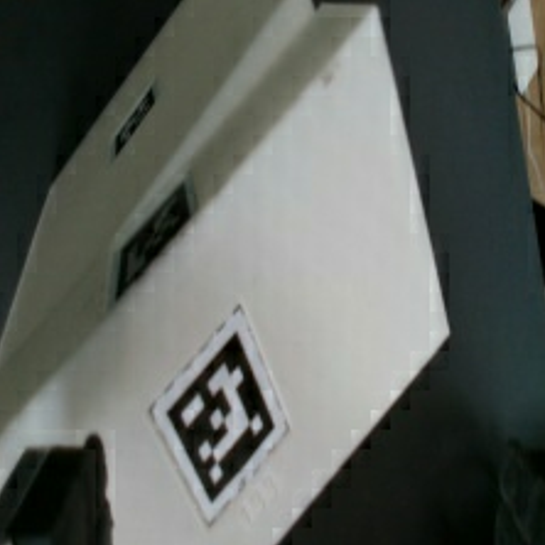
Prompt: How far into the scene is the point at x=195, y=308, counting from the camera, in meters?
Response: 0.085

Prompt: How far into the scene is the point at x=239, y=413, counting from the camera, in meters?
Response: 0.095

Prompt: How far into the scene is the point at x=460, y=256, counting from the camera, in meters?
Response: 0.347

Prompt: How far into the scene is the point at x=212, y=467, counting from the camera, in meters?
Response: 0.096

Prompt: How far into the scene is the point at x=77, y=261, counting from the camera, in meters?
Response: 0.116

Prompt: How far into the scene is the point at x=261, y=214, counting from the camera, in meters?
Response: 0.086

